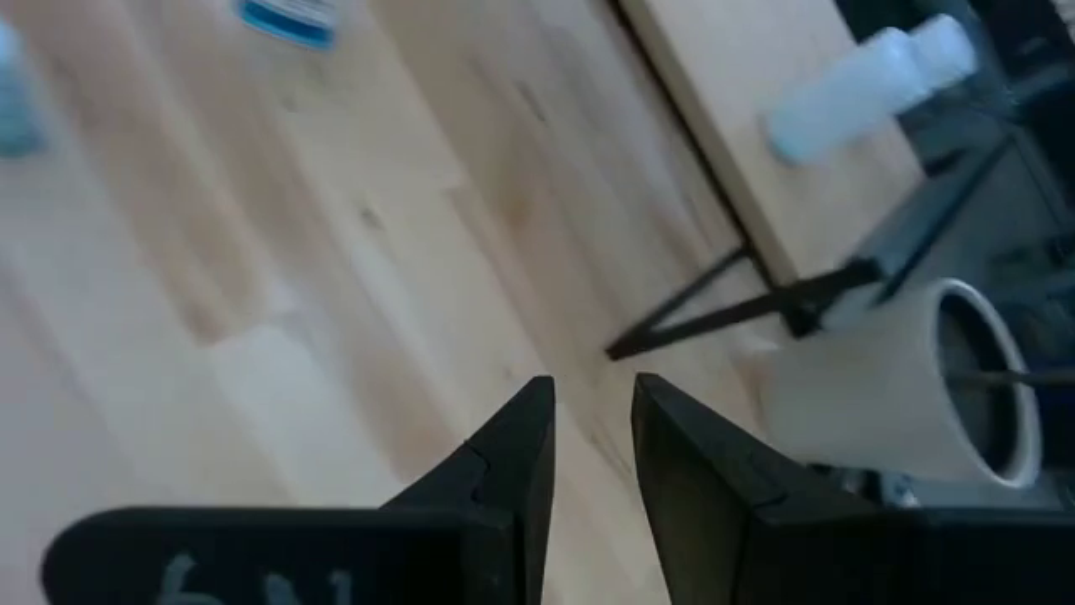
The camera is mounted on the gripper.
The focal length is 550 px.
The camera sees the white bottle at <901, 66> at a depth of 22.7 centimetres.
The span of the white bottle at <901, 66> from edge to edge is 3.3 centimetres.
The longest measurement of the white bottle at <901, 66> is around 10.9 centimetres.
